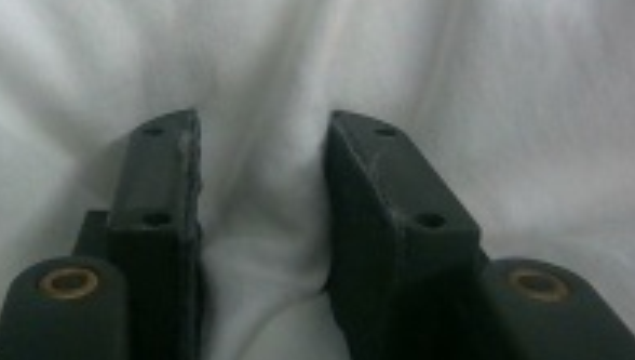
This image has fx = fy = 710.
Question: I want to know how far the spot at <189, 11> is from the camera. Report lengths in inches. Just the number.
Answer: 3.9

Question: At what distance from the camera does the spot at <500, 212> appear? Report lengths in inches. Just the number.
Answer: 4.5

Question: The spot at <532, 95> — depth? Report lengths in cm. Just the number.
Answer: 11.1

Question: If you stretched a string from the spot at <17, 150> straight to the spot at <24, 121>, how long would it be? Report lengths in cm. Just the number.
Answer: 0.4

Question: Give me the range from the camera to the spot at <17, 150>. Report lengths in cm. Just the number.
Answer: 9.2

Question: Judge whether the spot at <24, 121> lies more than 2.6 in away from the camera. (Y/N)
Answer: Y.

